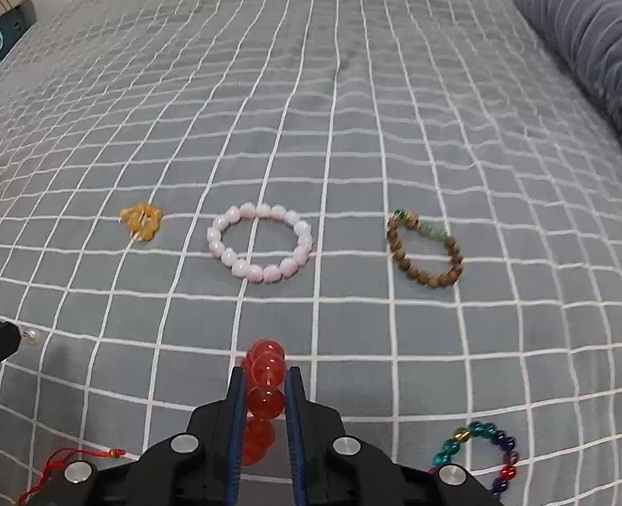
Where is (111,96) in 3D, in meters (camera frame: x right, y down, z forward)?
(-0.283, -0.243, 0.410)

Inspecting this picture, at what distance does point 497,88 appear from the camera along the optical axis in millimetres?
410

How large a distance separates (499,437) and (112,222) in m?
0.338

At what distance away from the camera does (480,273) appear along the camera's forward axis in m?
0.234

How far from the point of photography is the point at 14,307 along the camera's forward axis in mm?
214

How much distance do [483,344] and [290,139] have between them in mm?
244

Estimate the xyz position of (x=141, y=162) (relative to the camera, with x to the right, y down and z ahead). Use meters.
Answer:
(-0.167, -0.097, 0.311)

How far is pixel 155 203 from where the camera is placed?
0.905 feet

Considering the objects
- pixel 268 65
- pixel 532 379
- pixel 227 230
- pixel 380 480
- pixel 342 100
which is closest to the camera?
pixel 380 480

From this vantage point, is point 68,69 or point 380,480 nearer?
point 380,480

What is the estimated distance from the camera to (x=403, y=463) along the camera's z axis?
16.6cm

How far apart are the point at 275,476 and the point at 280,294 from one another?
11.4 cm

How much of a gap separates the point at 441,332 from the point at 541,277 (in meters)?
0.110

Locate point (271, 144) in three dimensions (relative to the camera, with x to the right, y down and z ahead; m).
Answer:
(-0.036, -0.105, 0.318)

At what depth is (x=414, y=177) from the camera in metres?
0.292

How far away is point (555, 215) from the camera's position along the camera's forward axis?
27.2 cm

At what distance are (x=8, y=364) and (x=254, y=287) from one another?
216mm

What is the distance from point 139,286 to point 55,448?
5.37 inches

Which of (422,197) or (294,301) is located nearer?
(294,301)

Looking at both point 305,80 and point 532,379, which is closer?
point 532,379

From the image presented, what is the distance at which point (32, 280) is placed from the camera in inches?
9.05

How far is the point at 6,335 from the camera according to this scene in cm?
13.0

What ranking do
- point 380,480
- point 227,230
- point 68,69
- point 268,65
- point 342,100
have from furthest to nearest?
point 68,69
point 268,65
point 342,100
point 227,230
point 380,480
